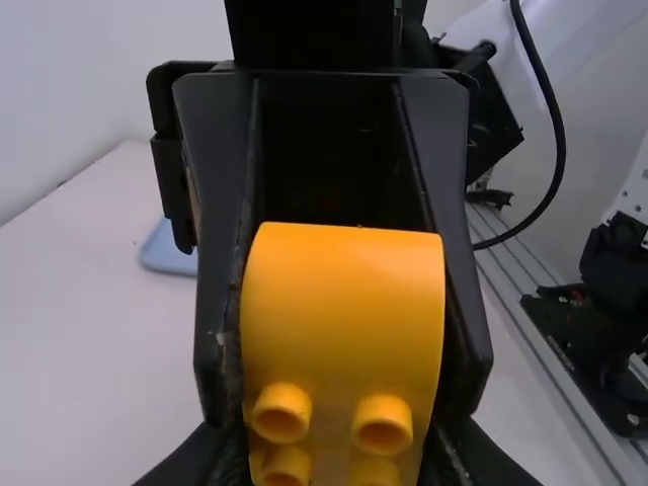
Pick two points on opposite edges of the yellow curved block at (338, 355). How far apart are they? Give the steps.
Real size ≈ 3.0 cm
Opposite edges: (241, 353), (440, 359)
Size in pixels = √((440 − 241)² + (359 − 353)²) = 199 px
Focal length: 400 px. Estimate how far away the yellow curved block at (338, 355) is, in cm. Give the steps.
Distance = focal length × real size / size in pixels = 400 × 3.0 / 199 = 6.0 cm
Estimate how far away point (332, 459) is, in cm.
6.8
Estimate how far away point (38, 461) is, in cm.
27.9
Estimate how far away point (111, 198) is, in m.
0.620
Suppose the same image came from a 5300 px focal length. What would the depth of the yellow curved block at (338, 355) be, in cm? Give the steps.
Distance = focal length × real size / size in pixels = 5300 × 3.0 / 199 = 79.9 cm
